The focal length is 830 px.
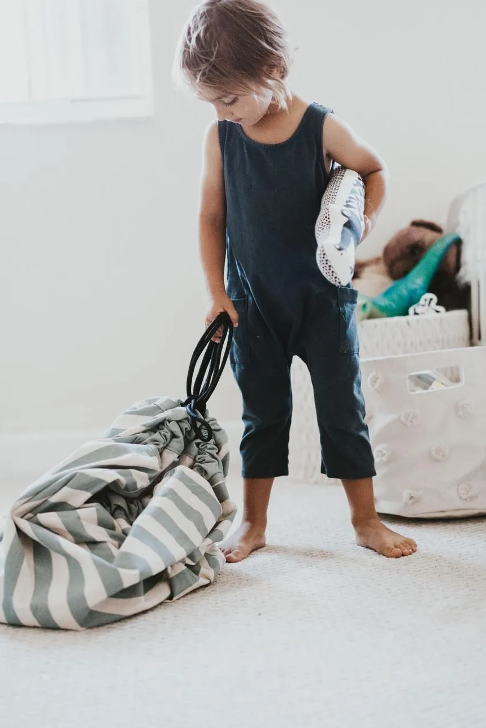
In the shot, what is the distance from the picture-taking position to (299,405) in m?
1.74

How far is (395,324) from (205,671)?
972mm

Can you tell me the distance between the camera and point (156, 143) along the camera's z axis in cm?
190

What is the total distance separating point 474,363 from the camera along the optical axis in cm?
143

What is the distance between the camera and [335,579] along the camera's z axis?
1.16m

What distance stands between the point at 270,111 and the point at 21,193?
0.87 meters

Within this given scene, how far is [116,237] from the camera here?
193 cm

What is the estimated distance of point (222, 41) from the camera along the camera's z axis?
111 centimetres

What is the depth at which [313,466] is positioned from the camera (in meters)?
1.75

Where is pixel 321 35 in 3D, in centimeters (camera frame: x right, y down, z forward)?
(18, -76, 189)

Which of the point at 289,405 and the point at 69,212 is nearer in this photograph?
the point at 289,405

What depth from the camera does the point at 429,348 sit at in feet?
5.66

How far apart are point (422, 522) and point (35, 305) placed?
3.38ft

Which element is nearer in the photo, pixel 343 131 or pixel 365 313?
pixel 343 131

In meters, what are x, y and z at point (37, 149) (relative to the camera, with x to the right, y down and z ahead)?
(-0.48, -0.49, 1.89)

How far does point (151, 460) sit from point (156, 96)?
1048 mm

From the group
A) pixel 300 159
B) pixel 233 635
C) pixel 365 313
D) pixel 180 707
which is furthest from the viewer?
pixel 365 313

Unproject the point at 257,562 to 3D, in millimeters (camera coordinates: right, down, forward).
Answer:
(22, 299, 1256)

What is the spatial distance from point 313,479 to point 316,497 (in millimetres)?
116

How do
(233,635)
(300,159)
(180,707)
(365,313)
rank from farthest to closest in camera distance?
(365,313) > (300,159) > (233,635) > (180,707)

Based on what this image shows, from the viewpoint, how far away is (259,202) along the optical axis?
1.25m

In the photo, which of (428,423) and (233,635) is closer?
(233,635)

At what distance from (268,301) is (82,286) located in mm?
780
